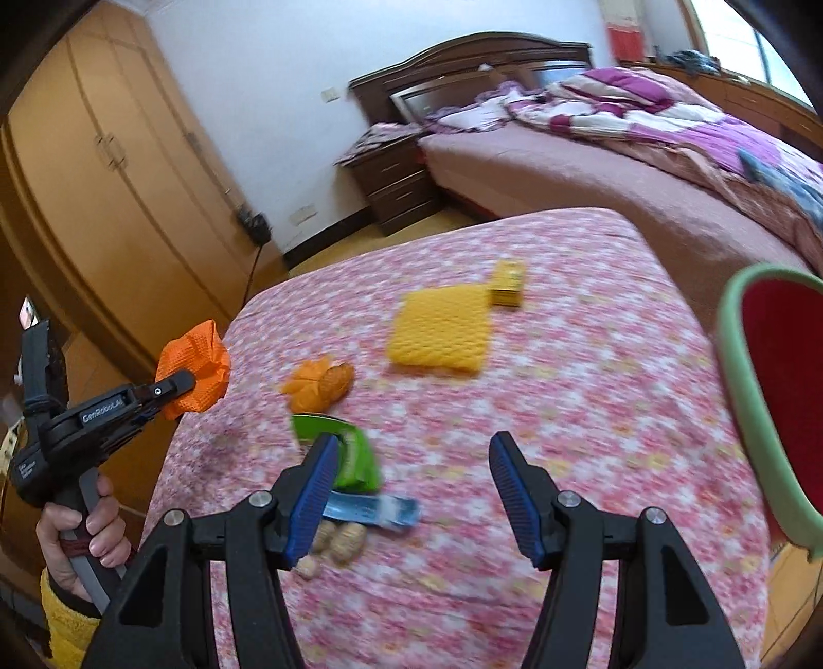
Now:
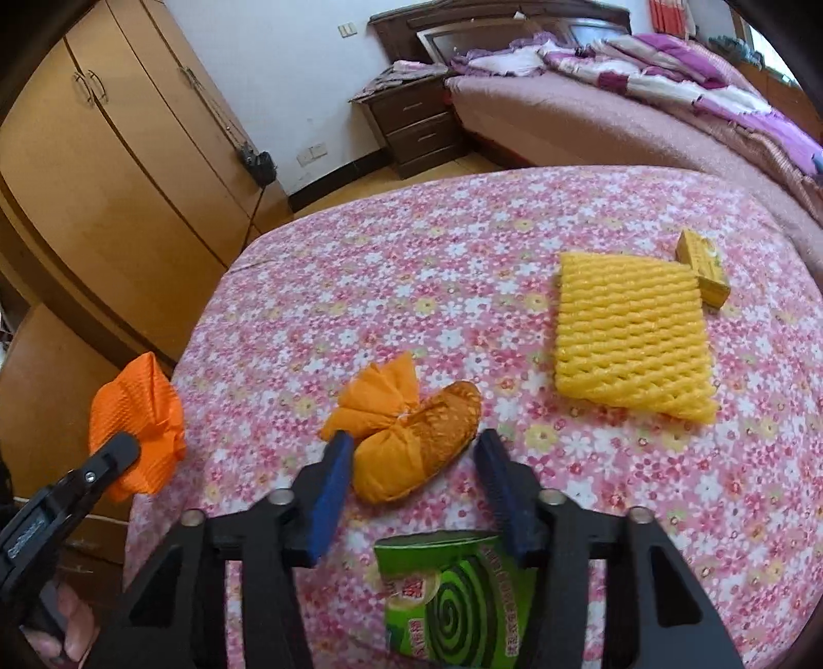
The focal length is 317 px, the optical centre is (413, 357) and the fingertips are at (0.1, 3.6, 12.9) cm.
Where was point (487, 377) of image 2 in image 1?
[365, 361]
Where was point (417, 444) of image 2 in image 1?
[317, 385]
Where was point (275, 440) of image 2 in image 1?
[262, 405]
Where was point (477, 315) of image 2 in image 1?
[367, 333]
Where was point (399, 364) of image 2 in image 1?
[324, 359]
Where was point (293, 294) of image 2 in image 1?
[277, 331]
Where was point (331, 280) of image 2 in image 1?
[299, 322]
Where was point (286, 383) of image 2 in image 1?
[271, 378]
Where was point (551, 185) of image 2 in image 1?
[433, 248]
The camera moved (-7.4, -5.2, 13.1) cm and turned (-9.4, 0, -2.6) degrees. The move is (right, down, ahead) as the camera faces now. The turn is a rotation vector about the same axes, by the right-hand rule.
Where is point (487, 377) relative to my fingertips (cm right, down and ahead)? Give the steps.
Match in image 1: (365, 361)
Lens distortion: small
With the camera's turn undone = (365, 361) rotated by (9.4, 0, 2.6) degrees = (365, 306)
Disparity in x = 365 - 487 = -122 px
Pixels from centre = 365 - 413 = -48 px
Depth = (focal length * move right - pixels from centre * move ahead) / disparity = (317 * (-7.4) - (-48) * 13.1) / (-122) = (-2345.8 - (-628.8)) / (-122) = -1717 / (-122) = 14.1 cm
Right of the camera = (x - centre x) * depth / focal length = (487 - 413) * 14.1 / 317 = 3.3 cm
Down from the camera = (y - centre y) * depth / focal length = (377 - 357) * 14.1 / 317 = 0.9 cm
From the fingertips = (right, down, depth) - fingertips = (3.3, 0.9, 14.1) - (0.1, 3.6, 12.9) = (3.2, -2.7, 1.2) cm
Would the fingertips close on that exact spot? no
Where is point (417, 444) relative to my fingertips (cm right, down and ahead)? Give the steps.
Match in image 1: (317, 385)
Lens distortion: small
With the camera's turn undone = (317, 385) rotated by (9.4, 0, 2.6) degrees = (317, 328)
Disparity in y = 328 - 444 = -116 px
Pixels from centre = 328 - 357 = -29 px
Depth = (focal length * move down - pixels from centre * move ahead) / disparity = (317 * (-5.2) - (-29) * 13.1) / (-116) = (-1648.4 - (-379.9)) / (-116) = -1268.5 / (-116) = 10.9 cm
Right of the camera = (x - centre x) * depth / focal length = (417 - 413) * 10.9 / 317 = 0.1 cm
Down from the camera = (y - centre y) * depth / focal length = (444 - 357) * 10.9 / 317 = 3.0 cm
From the fingertips = (right, down, depth) - fingertips = (0.1, 3.0, 10.9) - (0.1, 3.6, 12.9) = (0.0, -0.6, -2.0) cm
Would the fingertips close on that exact spot? maybe
